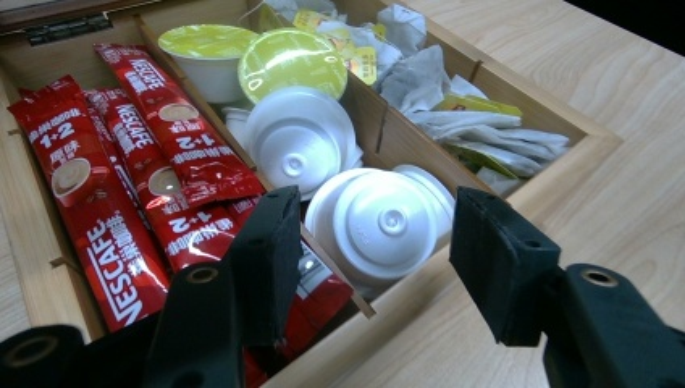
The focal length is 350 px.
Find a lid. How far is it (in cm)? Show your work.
Position in the image: (291, 57)
Edges: (239, 66), (343, 62)
Apparent span = √((343 - 239)² + (66 - 62)²) = 104 px
Actual span ≈ 5.1 cm
Distance = focal length × actual span / apparent span = 350 × 5.1 / 104 = 17.2 cm
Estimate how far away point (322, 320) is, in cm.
10.8
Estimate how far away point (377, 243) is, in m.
0.114
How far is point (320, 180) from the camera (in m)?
0.145
